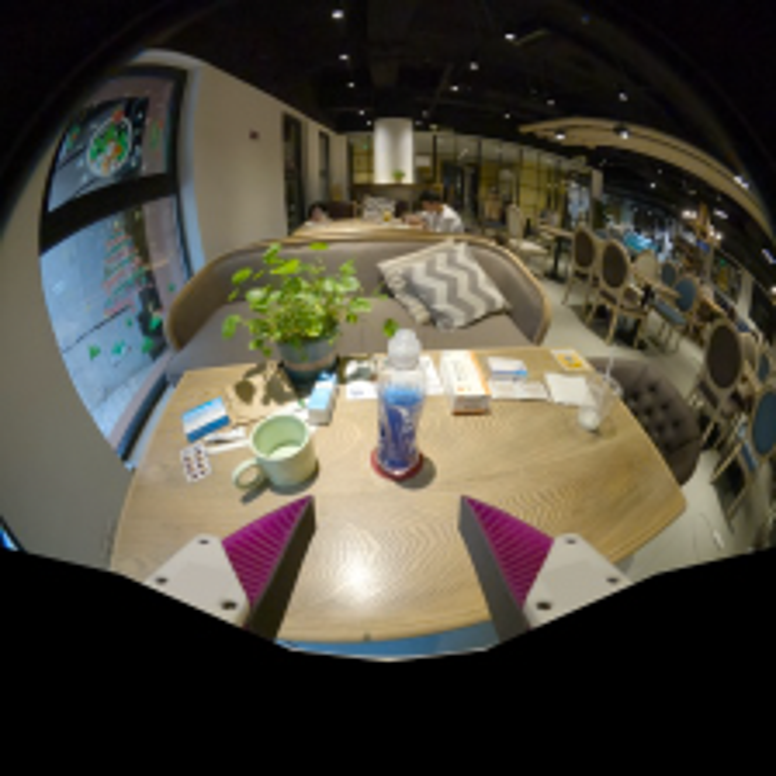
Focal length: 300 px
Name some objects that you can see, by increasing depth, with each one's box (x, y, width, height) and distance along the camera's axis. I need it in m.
- clear plastic bottle: [378, 329, 48, 149], 0.369 m
- white pill blister pack: [180, 443, 31, 39], 0.481 m
- clear drinking glass: [579, 371, 45, 59], 0.500 m
- green mug: [232, 416, 83, 72], 0.514 m
- blue and white box: [184, 398, 45, 42], 0.547 m
- potted green plant: [222, 242, 149, 139], 0.549 m
- blue and white box: [305, 371, 31, 55], 0.572 m
- orange and white box: [440, 350, 52, 66], 0.590 m
- gray sofa: [166, 232, 385, 153], 1.273 m
- gray chevron pillow: [402, 246, 107, 83], 1.340 m
- wooden chair: [585, 239, 63, 107], 2.074 m
- wooden chair: [561, 225, 42, 80], 2.360 m

